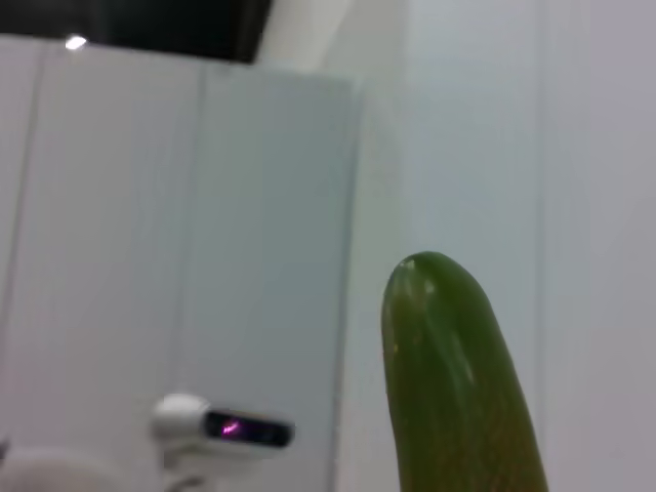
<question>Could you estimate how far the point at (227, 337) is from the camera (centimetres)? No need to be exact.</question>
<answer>Approx. 125 cm</answer>
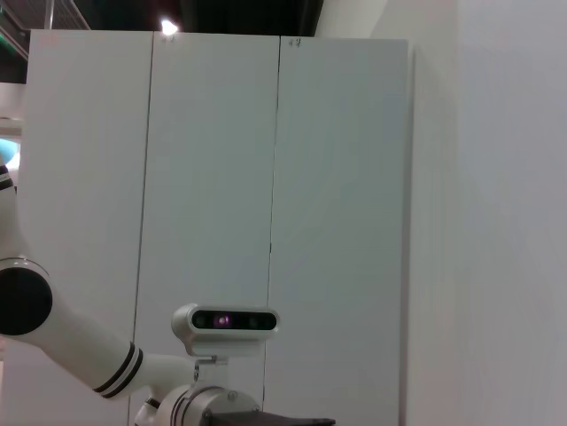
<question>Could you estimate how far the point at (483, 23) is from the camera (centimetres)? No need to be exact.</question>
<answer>Approx. 87 cm</answer>
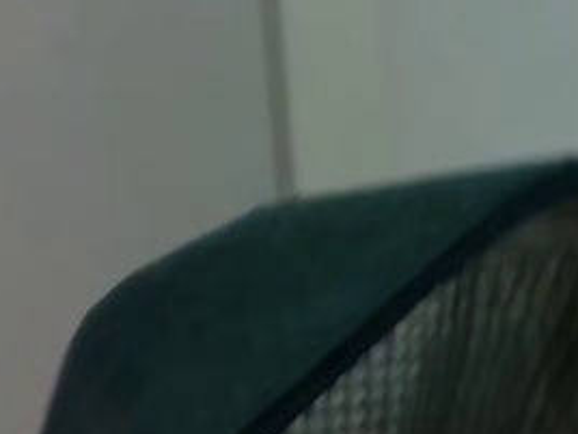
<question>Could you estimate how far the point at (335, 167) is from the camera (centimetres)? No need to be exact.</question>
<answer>Approx. 117 cm</answer>
